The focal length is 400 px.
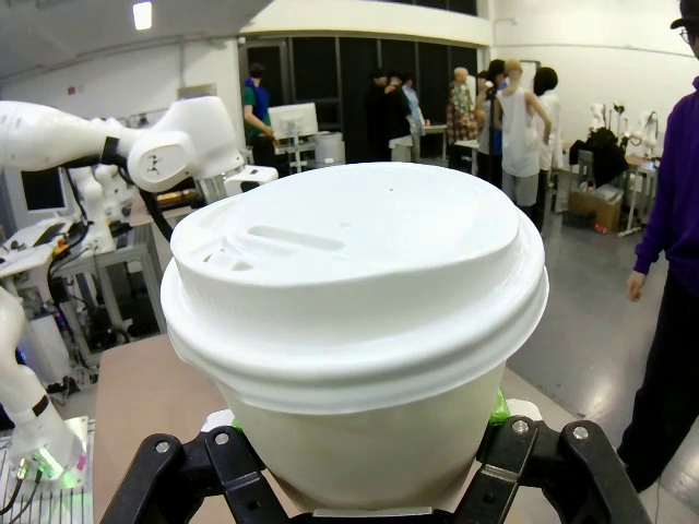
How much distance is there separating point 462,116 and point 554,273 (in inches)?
80.60

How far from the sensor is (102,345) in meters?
2.126

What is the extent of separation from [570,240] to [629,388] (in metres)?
2.273

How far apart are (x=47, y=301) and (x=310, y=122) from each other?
12.867 ft

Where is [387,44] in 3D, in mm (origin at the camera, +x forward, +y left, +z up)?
(6123, -647, 3927)

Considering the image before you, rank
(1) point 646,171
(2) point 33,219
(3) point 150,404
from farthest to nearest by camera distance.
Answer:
(2) point 33,219
(1) point 646,171
(3) point 150,404

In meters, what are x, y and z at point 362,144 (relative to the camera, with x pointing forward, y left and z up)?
(6.628, -0.210, 2.168)

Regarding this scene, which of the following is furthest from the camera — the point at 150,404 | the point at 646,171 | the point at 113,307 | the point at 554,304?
the point at 646,171

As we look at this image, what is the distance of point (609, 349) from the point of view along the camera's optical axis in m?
2.120

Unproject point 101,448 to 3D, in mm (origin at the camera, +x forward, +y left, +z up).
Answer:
(588, 465, -332)

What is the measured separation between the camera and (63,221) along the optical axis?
7.813 ft

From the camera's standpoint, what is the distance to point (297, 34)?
5.567 m

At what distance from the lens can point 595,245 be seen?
141.21 inches

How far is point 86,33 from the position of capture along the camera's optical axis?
3477mm

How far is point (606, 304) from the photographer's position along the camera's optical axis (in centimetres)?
258.1

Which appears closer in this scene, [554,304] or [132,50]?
[554,304]

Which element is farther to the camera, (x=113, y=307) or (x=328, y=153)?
(x=328, y=153)

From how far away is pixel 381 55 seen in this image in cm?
618.3

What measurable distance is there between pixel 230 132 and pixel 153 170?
136mm

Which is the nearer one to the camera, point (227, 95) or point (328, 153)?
point (328, 153)

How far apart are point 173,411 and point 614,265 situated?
12.277 feet

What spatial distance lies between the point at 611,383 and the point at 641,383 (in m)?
0.217

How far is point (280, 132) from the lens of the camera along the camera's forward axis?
15.814 ft
